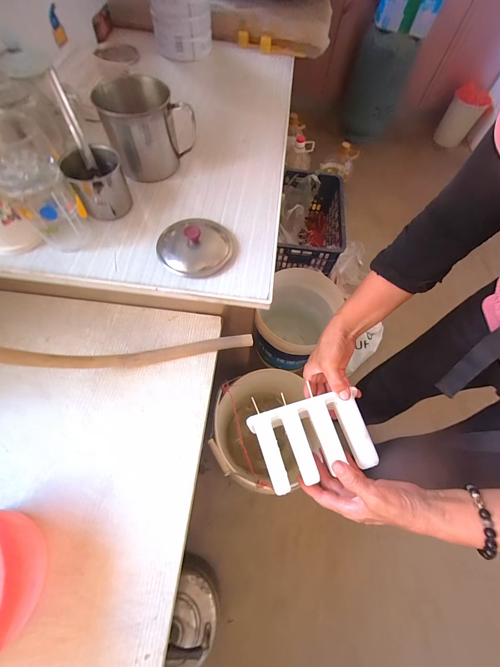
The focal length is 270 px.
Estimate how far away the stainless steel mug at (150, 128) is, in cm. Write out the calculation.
Opposite edges: (125, 74), (169, 177)
Physical span ~ 17.4 cm
Span in the image = sqrt((169 - 125)**2 + (177 - 74)**2) = 112 px
Distance from the camera = focal length * physical span / span in the image = 270 * 17.4 / 112 = 41.9 cm
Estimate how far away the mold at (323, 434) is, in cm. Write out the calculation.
Opposite edges: (263, 457), (366, 426)
Physical span ~ 14.9 cm
Span in the image = sqrt((366 - 263)**2 + (457 - 426)**2) = 108 px
Distance from the camera = focal length * physical span / span in the image = 270 * 14.9 / 108 = 37.2 cm
